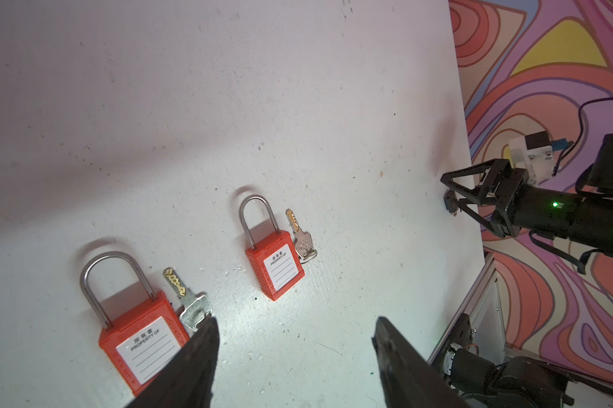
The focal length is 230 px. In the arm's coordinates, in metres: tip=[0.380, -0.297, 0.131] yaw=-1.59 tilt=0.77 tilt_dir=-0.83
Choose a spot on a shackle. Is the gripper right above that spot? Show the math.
Shackle: at (114, 254)
Where the gripper would land: (212, 272)
Gap right in the image ≈ -0.063 m
Gap up in the image ≈ 0.022 m
Image right, in the arm's axes = (cos(yaw), sin(yaw)) = (cos(-1.59), sin(-1.59)) = (-0.019, -1.000)
Image up, in the arm's axes = (-sin(yaw), cos(yaw)) = (1.000, -0.019)
Move = gap right · image right + gap up · image up = -0.063 · (-0.019, -1.000) + 0.022 · (1.000, -0.019) = (0.023, 0.063) m
New position = tip + move = (0.380, -0.297) + (0.023, 0.063) = (0.403, -0.234) m
Distance to move = √(0.023² + 0.063²) = 0.067 m
Lined up (within 0.02 m)? 0.067 ≥ 0.02, so no
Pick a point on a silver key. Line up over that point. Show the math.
Silver key: at (197, 304)
Where the gripper would land: (212, 272)
Gap right in the image ≈ -0.012 m
Gap up in the image ≈ -0.021 m
Image right, in the arm's axes = (cos(yaw), sin(yaw)) = (cos(-1.59), sin(-1.59)) = (-0.019, -1.000)
Image up, in the arm's axes = (-sin(yaw), cos(yaw)) = (1.000, -0.019)
Move = gap right · image right + gap up · image up = -0.012 · (-0.019, -1.000) + (-0.021) · (1.000, -0.019) = (-0.021, 0.012) m
New position = tip + move = (0.380, -0.297) + (-0.021, 0.012) = (0.359, -0.285) m
Distance to move = √((-0.021)² + 0.012²) = 0.024 m
Lined up to begin with (within 0.02 m)? 0.024 ≥ 0.02, so no
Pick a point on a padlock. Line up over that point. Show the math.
Padlock: at (144, 337)
Where the gripper would land: (212, 272)
Gap right in the image ≈ -0.046 m
Gap up in the image ≈ -0.028 m
Image right, in the arm's axes = (cos(yaw), sin(yaw)) = (cos(-1.59), sin(-1.59)) = (-0.019, -1.000)
Image up, in the arm's axes = (-sin(yaw), cos(yaw)) = (1.000, -0.019)
Move = gap right · image right + gap up · image up = -0.046 · (-0.019, -1.000) + (-0.028) · (1.000, -0.019) = (-0.027, 0.047) m
New position = tip + move = (0.380, -0.297) + (-0.027, 0.047) = (0.353, -0.250) m
Distance to move = √((-0.027)² + 0.047²) = 0.054 m
Lined up to begin with (within 0.02 m)? 0.054 ≥ 0.02, so no
